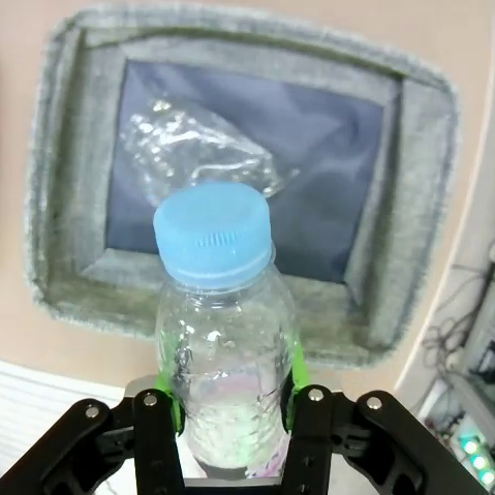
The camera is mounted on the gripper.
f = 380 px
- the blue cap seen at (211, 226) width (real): 3.0 centimeters
